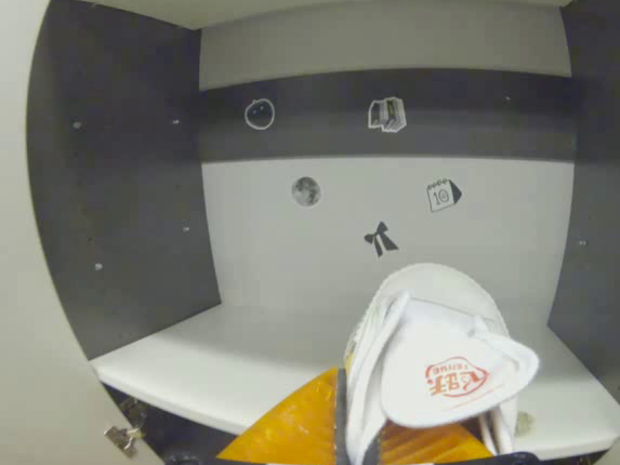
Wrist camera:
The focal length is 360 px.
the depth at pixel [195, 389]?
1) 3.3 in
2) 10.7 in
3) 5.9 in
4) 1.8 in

2

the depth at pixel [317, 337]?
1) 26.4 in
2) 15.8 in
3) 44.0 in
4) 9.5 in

2

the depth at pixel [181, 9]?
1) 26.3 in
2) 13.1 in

2

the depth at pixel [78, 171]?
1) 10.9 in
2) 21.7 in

1

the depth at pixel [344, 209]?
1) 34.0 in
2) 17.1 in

2

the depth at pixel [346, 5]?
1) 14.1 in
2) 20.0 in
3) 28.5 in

1

